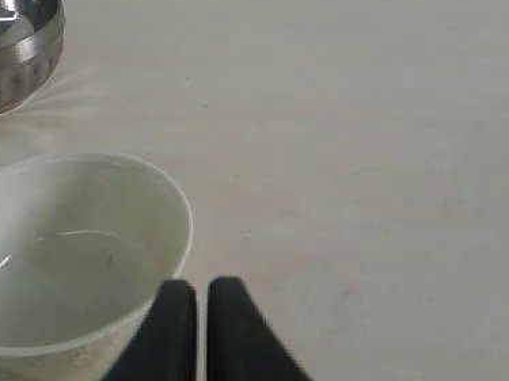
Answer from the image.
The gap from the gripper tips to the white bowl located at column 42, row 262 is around 25.5 centimeters.
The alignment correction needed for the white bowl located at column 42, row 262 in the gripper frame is 8.4 centimeters to the left and 11.1 centimeters down.
